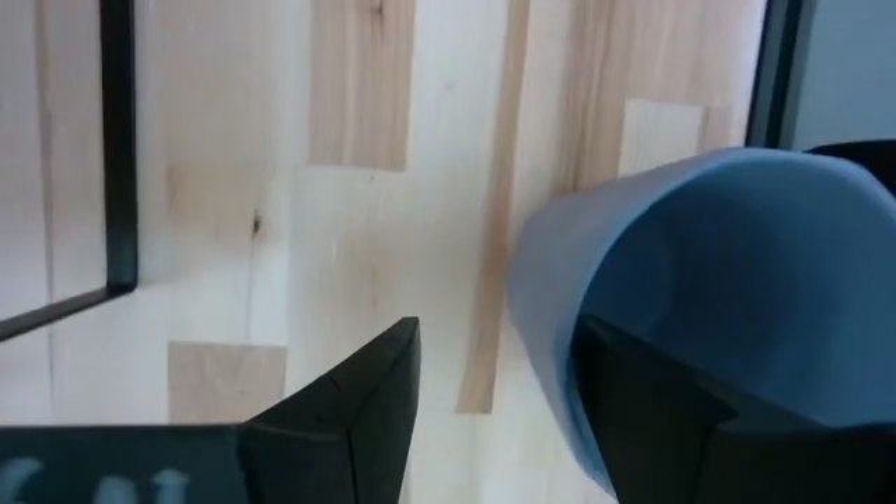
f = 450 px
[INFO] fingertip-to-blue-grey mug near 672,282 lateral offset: 8.0 cm right
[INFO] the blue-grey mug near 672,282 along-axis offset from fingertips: 7.4 cm
